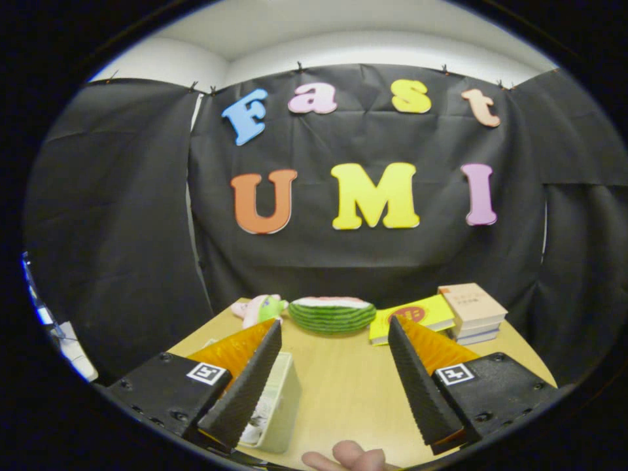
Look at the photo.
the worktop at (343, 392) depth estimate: 36 cm
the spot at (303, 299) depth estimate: 65 cm
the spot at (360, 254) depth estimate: 81 cm
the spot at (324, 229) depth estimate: 84 cm
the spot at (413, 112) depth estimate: 68 cm
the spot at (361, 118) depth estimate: 74 cm
